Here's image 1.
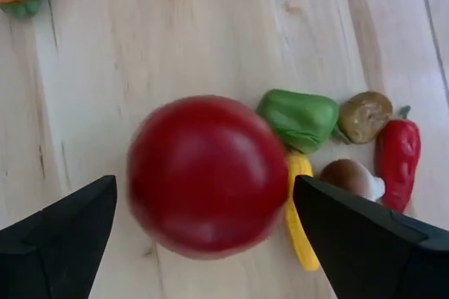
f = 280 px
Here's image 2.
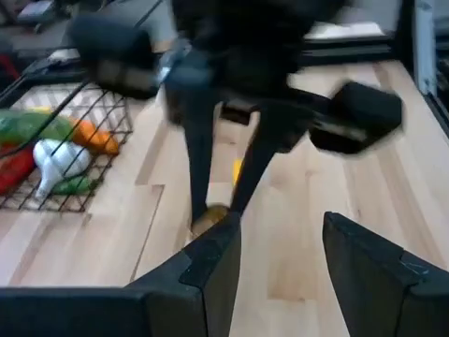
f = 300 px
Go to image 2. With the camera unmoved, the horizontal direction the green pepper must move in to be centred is right.
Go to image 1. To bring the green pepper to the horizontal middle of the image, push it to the left.
